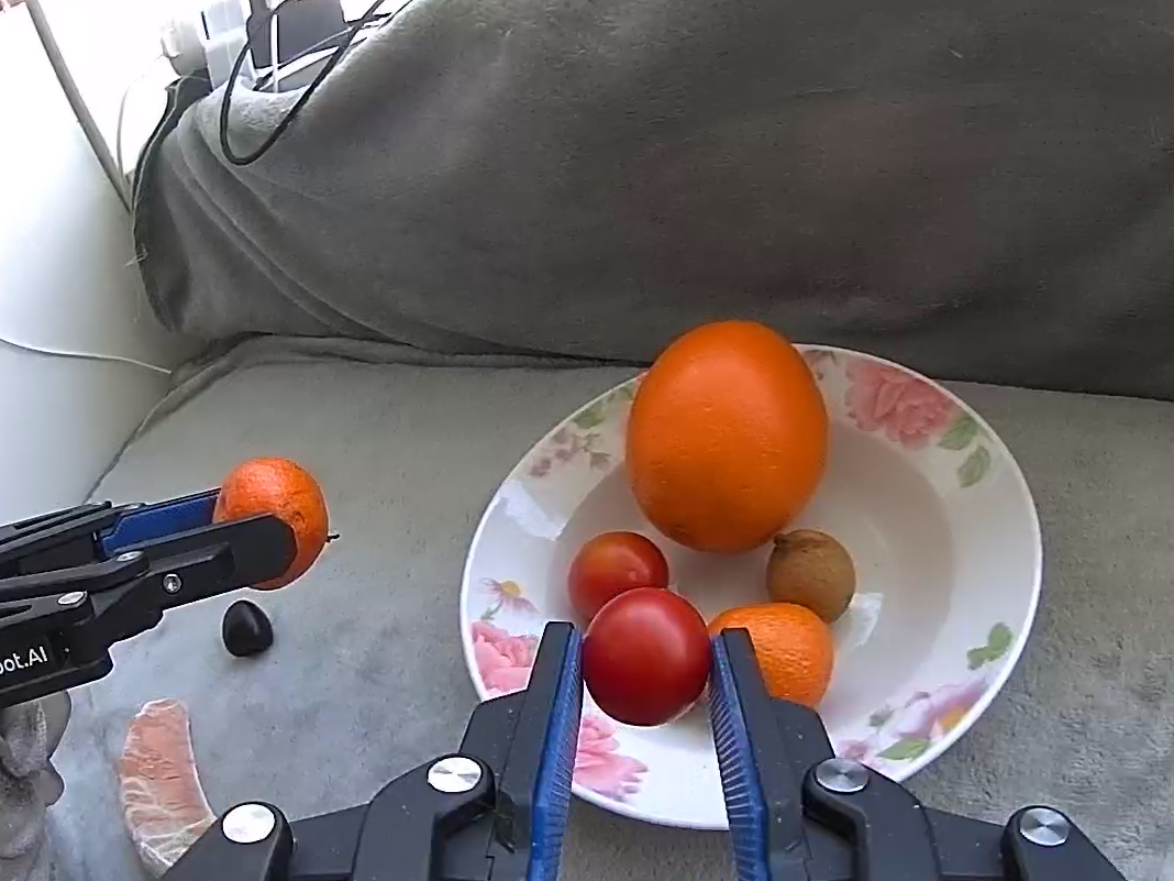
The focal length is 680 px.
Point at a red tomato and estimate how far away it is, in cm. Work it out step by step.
Pixel: (648, 651)
Edge pixels: (645, 588), (645, 725)
Size in the image = 725 - 588 = 137 px
True size: about 2.4 cm
Depth = focal length * true size / size in the image = 680 * 2.4 / 137 = 11.9 cm
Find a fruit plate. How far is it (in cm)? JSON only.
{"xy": [929, 507], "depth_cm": 20.5}
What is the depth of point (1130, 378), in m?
0.224
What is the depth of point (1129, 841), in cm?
12.6
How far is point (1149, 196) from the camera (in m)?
0.168
